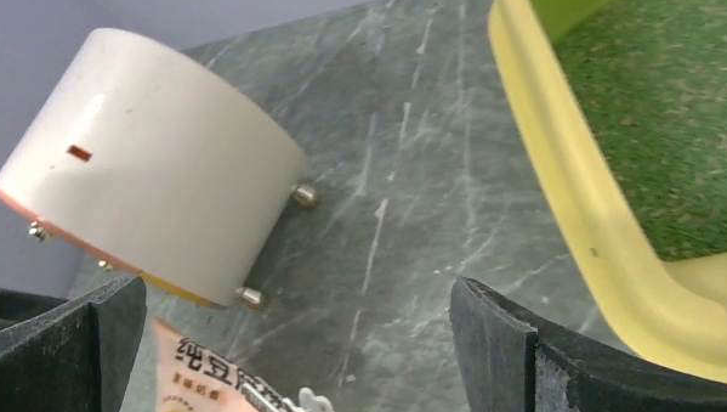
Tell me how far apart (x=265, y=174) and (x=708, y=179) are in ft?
1.09

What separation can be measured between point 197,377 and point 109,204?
155 millimetres

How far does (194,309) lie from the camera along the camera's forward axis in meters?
0.60

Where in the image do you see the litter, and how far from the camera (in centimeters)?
(702,107), 40.0 centimeters

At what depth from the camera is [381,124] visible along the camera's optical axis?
57.6cm

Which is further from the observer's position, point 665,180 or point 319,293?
point 319,293

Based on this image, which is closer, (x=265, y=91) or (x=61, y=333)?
(x=61, y=333)

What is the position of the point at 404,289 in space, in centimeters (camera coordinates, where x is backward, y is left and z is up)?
(-47.8, -3.6, -7.6)

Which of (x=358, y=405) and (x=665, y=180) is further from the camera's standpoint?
(x=358, y=405)

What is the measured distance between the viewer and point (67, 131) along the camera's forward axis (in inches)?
15.51

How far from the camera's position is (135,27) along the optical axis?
85.3 centimetres

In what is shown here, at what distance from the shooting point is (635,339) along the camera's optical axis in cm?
30.1

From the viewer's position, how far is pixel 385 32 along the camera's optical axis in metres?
0.64

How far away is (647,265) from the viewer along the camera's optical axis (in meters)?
0.29

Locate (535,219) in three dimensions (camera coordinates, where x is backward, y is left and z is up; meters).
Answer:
(-0.447, -0.140, -0.011)

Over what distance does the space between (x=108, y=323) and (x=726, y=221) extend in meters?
0.38

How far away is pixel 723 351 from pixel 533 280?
16.2cm

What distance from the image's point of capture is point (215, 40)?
82.9 centimetres
